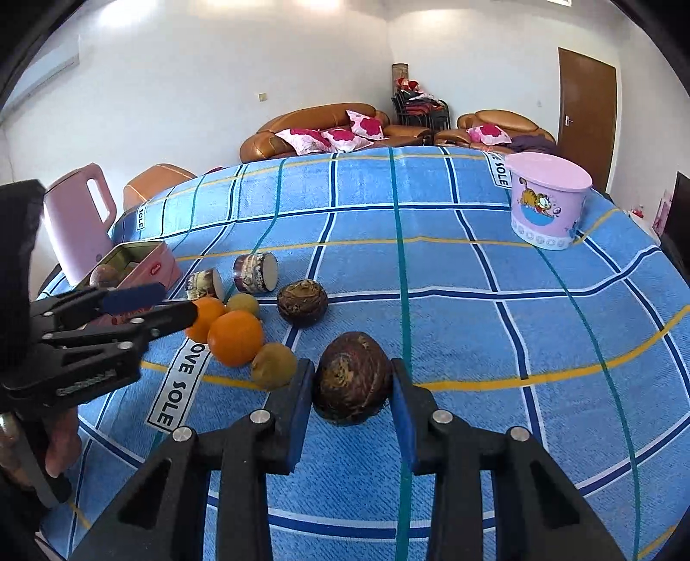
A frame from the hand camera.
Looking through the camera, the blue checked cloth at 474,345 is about 16 centimetres away.
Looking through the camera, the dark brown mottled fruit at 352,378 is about 10 centimetres away.
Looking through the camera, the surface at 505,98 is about 235 centimetres away.
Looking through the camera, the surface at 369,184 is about 32 centimetres away.
